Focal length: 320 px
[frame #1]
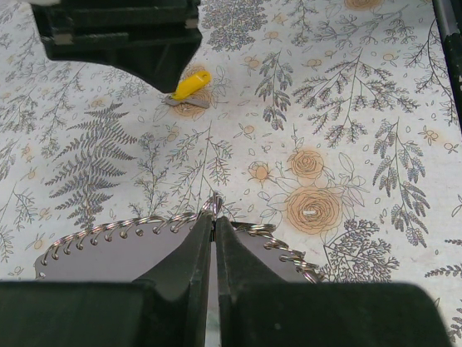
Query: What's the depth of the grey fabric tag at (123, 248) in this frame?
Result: Around 17.7 centimetres.
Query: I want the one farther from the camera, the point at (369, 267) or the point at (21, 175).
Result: The point at (21, 175).
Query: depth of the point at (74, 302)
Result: Around 3.2 centimetres.
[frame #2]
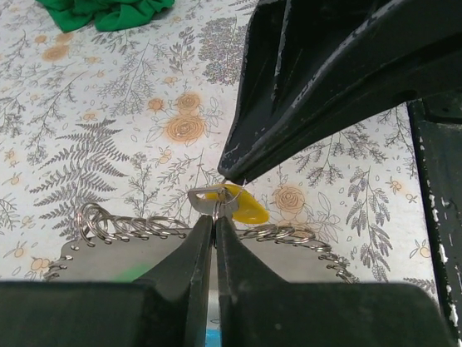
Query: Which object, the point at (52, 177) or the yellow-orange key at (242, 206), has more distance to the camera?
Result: The point at (52, 177).
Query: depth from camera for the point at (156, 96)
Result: Around 39.0 centimetres.
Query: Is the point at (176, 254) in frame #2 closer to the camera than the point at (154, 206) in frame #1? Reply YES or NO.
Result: YES.
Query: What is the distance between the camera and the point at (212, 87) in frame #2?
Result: Around 39.2 centimetres.
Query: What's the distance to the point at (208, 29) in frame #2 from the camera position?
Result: Around 46.7 centimetres.
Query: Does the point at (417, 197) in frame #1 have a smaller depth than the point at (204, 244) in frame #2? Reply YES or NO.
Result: NO.
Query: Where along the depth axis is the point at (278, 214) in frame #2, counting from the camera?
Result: Around 28.6 centimetres.
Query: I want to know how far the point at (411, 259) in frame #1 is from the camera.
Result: Around 21.1 centimetres.
